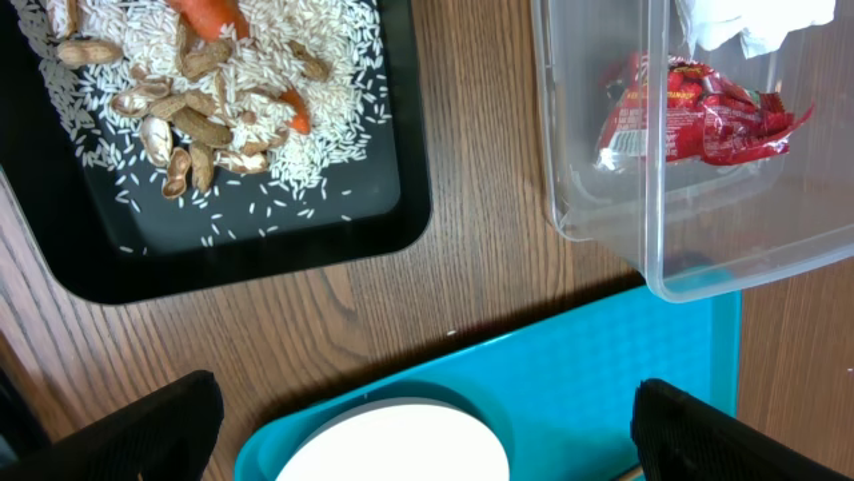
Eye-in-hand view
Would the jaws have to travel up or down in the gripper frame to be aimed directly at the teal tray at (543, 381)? down
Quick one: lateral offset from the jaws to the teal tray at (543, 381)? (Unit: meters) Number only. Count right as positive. +0.09
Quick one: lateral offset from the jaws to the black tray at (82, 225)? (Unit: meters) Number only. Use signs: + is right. -0.18
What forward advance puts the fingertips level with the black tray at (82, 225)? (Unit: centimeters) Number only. 13
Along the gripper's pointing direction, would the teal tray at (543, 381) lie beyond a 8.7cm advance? yes
